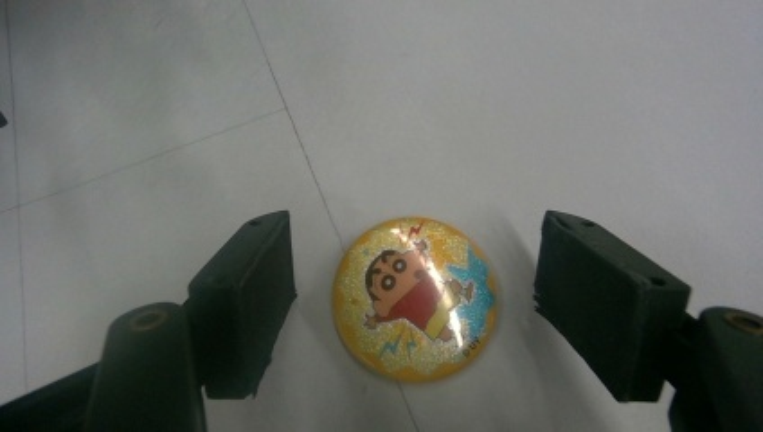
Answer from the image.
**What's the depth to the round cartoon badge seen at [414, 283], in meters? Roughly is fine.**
It's about 0.10 meters away.

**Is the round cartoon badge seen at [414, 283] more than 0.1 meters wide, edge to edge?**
No

